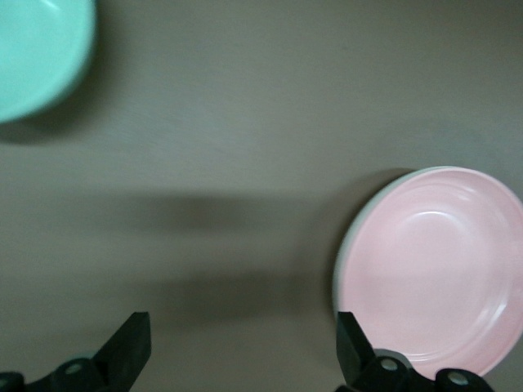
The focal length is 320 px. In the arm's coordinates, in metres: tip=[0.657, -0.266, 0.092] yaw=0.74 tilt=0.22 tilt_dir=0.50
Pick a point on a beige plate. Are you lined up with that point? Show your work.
Beige plate: pixel (343, 254)
Spot straight below the gripper: (226, 261)
Offset right in the image ≈ 0.096 m
Offset up in the image ≈ 0.002 m
Image right, in the arm's axes = (cos(yaw), sin(yaw)) = (cos(0.74), sin(0.74)) = (0.738, 0.674)
Image up, in the arm's axes = (-sin(yaw), cos(yaw)) = (-0.674, 0.738)
Move = offset right × image right + offset up × image up = 0.096 × (0.738, 0.674) + 0.002 × (-0.674, 0.738) = (0.069, 0.066) m
Target = tip + move = (0.657, -0.266) + (0.069, 0.066) = (0.726, -0.200) m
Length of the move = √(0.069² + 0.066²) = 0.095 m
Lined up (within 0.02 m)? 0.095 ≥ 0.02, so no
